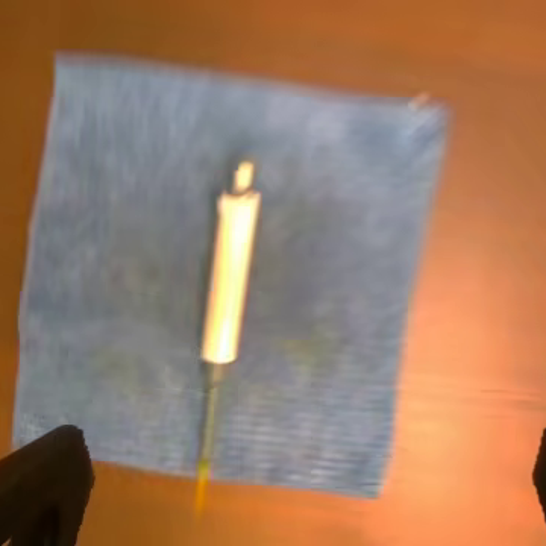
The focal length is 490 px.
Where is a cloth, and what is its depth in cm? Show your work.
Position in the image: (156, 126)
Opposite edges: (29, 249), (407, 304)
Size in pixels = sqrt((407 - 29)^2 + (304 - 249)^2) = 382 px
True size: about 29.3 cm
Distance = focal length * true size / size in pixels = 490 * 29.3 / 382 = 37.6 cm
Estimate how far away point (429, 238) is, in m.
0.386
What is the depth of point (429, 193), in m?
0.384
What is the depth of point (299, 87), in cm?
37.8
